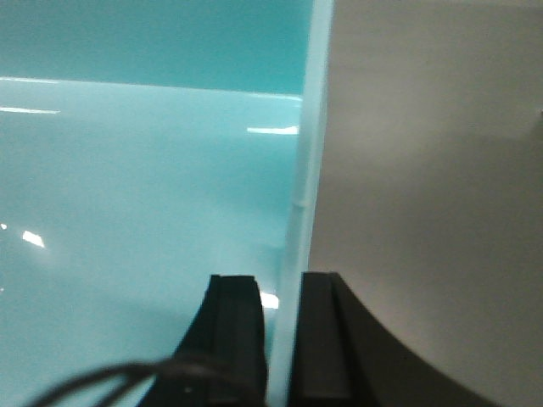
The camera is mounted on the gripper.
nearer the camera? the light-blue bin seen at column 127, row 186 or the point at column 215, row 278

The closer one is the point at column 215, row 278.

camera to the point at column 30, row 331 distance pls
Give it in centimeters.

I'd say 21.0 cm.

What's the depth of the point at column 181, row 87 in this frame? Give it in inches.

Its depth is about 8.5 in.

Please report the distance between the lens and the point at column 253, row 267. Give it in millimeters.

Its depth is about 209 mm.

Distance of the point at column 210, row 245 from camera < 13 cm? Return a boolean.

false

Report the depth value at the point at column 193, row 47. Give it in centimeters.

I'd estimate 19.8 cm.

